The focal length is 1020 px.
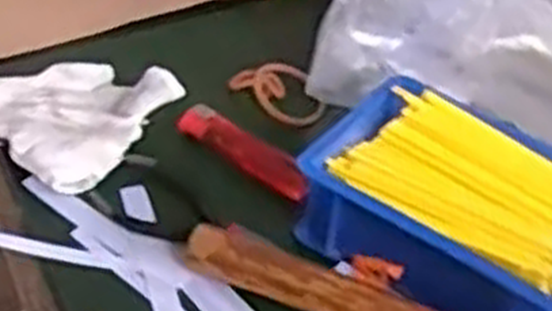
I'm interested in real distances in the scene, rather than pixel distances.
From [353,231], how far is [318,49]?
0.14 m

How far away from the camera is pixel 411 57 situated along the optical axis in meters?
0.62

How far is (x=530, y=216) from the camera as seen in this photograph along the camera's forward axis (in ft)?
1.66

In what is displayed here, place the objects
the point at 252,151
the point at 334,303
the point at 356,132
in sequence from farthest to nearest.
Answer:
the point at 252,151 > the point at 356,132 > the point at 334,303

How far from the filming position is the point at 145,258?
20.39 inches

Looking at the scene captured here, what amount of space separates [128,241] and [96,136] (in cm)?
6.6

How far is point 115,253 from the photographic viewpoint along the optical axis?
1.708ft

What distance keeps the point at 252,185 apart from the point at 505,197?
14.4 centimetres

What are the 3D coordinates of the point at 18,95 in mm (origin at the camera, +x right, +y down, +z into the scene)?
(-147, -34, 570)

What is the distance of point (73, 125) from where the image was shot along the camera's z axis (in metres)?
0.56

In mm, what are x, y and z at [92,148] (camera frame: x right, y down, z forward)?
(-100, -4, 547)

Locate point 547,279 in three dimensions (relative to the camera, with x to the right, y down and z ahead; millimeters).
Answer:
(118, 54, 458)

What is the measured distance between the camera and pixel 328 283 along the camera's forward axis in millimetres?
488

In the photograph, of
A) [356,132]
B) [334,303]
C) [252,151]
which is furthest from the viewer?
[252,151]

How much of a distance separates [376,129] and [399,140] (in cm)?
1.3

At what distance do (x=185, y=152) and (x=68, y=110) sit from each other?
0.07m

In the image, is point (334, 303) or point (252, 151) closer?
point (334, 303)

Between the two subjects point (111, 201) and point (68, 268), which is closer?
point (68, 268)

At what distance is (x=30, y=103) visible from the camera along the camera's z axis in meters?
0.57

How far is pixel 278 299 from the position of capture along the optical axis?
489mm

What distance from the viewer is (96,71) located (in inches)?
23.28

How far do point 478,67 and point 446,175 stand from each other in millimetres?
121
